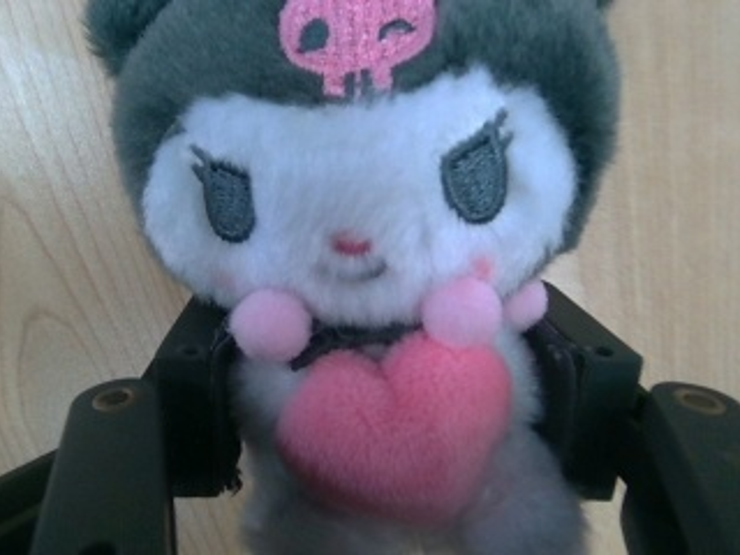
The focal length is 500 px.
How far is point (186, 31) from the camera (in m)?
0.063
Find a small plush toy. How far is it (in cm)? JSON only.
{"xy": [364, 139], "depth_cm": 6.2}
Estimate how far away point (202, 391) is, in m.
0.072
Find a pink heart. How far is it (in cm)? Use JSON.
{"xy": [391, 426], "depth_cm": 6.4}
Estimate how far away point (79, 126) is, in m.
0.117
